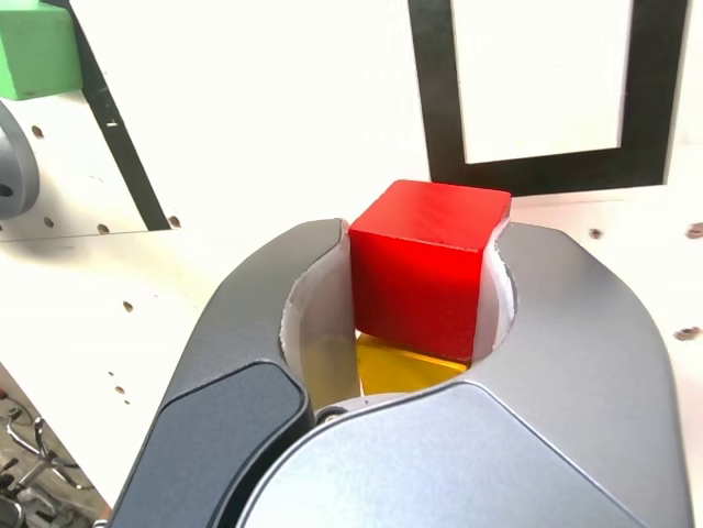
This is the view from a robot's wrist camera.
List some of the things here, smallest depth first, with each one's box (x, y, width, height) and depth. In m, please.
- yellow block: [357, 334, 110, 61], 0.133 m
- green cube: [0, 0, 82, 100], 0.213 m

